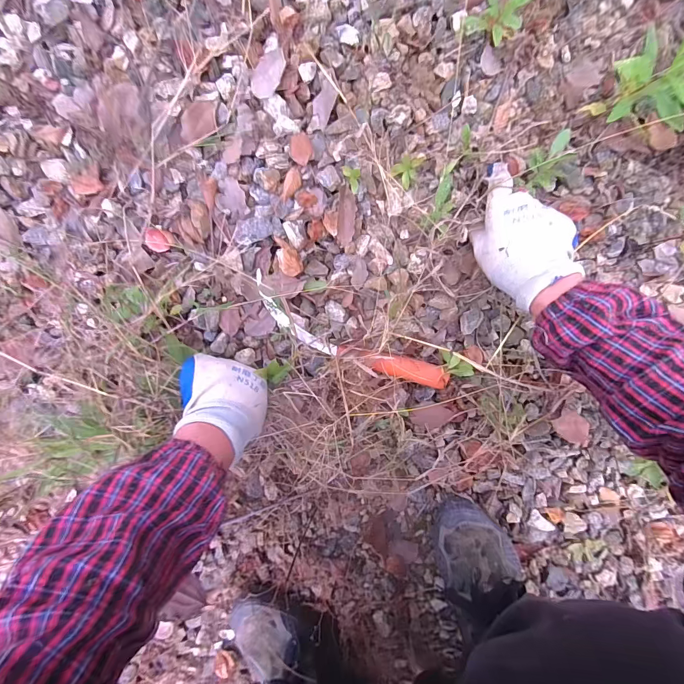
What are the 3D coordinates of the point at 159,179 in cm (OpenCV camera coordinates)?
(-22.2, -19.8, 43.7)

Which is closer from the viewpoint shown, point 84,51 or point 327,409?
point 327,409

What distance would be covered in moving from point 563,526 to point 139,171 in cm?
68.6

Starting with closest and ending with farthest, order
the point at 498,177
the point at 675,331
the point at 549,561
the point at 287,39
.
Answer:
the point at 675,331, the point at 498,177, the point at 287,39, the point at 549,561

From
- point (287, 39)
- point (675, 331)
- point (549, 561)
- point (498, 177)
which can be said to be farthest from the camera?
point (549, 561)

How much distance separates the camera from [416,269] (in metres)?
0.428

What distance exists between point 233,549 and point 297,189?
46.8cm

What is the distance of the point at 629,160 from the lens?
437 mm

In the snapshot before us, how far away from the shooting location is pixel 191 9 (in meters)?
0.423

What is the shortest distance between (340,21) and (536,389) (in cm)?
50.6

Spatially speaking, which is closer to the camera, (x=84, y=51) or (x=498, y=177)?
(x=498, y=177)

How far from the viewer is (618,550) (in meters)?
0.463

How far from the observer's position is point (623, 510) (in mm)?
459

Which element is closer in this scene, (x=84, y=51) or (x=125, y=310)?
(x=125, y=310)

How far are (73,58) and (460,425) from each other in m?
0.662

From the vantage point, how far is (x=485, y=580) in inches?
16.32

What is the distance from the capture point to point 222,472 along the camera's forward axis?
12.31 inches

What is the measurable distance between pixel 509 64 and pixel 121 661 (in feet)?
2.128

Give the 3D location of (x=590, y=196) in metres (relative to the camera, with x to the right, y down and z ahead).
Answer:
(0.300, -0.176, 0.434)

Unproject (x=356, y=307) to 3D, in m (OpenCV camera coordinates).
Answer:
(0.018, -0.043, 0.447)

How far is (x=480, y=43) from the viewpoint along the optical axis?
1.403 feet

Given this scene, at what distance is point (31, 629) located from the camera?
188mm

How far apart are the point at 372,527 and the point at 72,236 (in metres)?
0.533
